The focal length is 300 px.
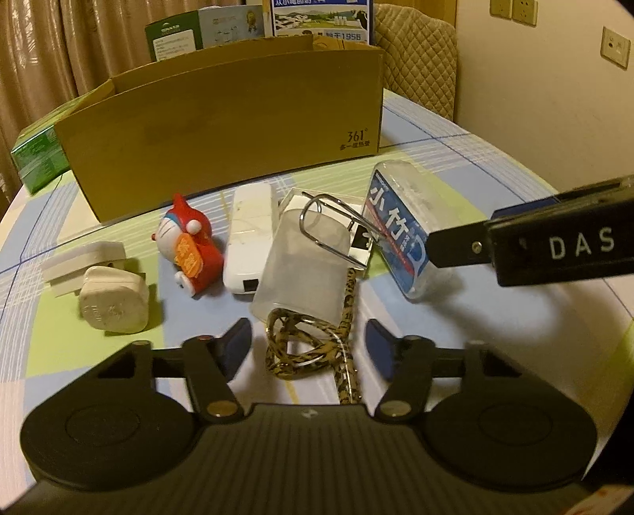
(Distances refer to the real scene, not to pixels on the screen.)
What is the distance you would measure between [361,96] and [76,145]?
11.29 inches

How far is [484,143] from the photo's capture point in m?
0.36

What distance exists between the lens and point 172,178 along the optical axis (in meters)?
0.27

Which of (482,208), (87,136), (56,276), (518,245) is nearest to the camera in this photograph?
(518,245)

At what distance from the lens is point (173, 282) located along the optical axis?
0.689ft

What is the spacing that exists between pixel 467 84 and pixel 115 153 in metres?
1.01

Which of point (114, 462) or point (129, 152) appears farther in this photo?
point (129, 152)

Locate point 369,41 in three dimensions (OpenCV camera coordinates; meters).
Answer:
(0.126, -0.442, 0.498)

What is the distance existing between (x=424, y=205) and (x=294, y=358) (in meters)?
0.12

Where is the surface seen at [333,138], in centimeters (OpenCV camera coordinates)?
(2.6, -12.1, 29.7)

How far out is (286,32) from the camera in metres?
0.52

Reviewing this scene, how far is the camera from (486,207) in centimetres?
25.7

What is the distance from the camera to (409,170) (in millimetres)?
189

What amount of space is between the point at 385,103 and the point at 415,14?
442mm

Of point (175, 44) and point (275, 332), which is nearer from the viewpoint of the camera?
point (275, 332)

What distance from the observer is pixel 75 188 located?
336 mm

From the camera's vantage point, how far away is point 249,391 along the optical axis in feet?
0.49

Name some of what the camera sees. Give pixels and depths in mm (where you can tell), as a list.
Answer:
- leopard-patterned cord (309, 349)
- flat white block (85, 262): 160 mm
- white plug (113, 305): 159 mm
- frosted plastic case (305, 262): 161 mm
- wire clip (321, 245)
- long white adapter (250, 242): 200 mm
